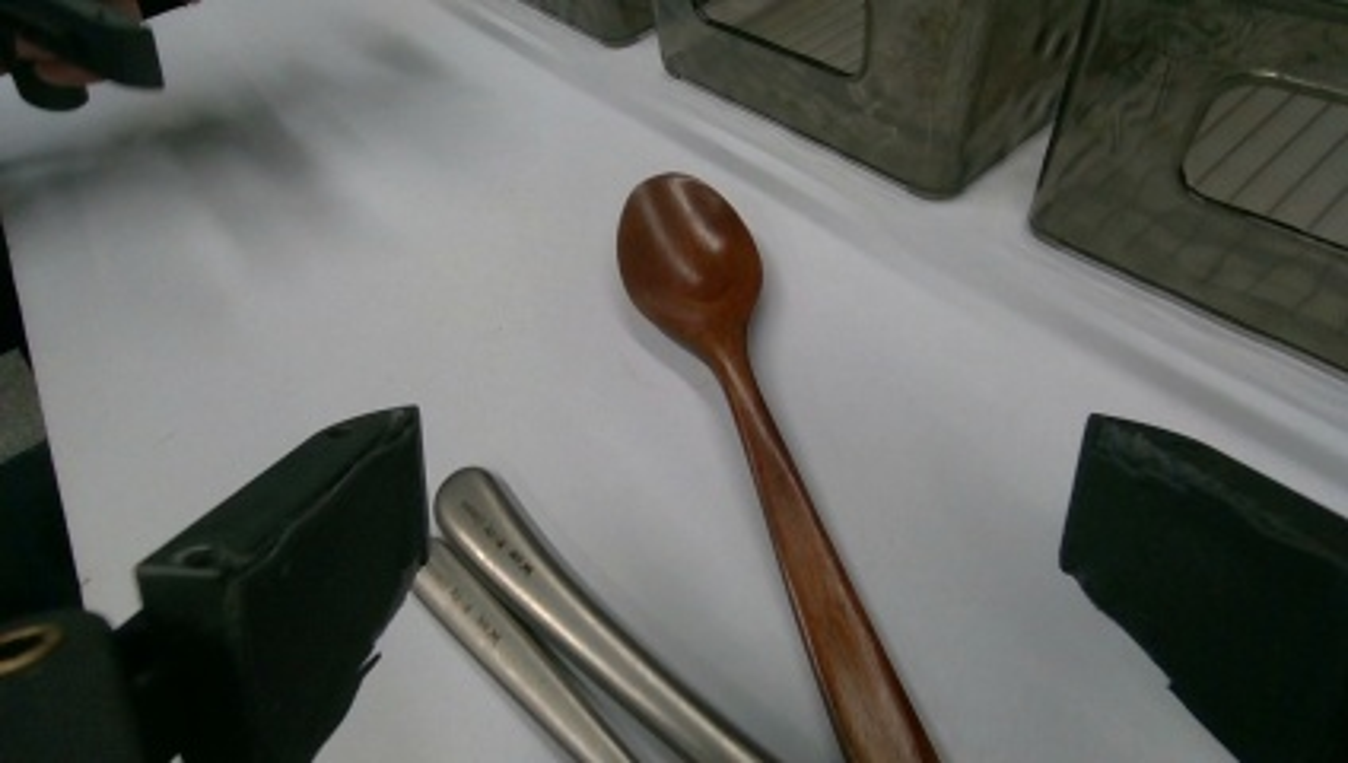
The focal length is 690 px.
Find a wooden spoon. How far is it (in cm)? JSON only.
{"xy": [691, 262], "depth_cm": 19.5}
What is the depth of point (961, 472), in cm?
16.2
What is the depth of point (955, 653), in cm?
13.8
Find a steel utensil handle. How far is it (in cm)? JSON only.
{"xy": [484, 526], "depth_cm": 16.7}
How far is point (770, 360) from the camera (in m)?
0.192
